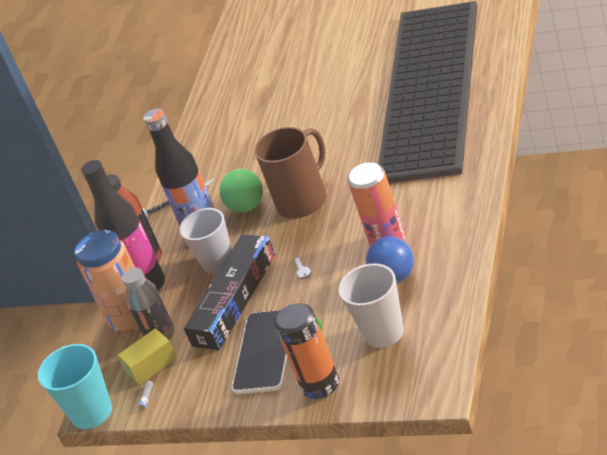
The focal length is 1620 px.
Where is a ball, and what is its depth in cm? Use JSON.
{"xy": [241, 191], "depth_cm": 242.9}
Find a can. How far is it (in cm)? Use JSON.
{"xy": [306, 351], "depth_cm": 207.4}
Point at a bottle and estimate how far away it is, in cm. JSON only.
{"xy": [146, 304], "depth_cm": 225.7}
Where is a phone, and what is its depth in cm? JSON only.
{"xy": [260, 356], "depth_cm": 221.5}
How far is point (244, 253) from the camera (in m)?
2.340
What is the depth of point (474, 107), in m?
2.510
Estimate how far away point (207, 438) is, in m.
2.167
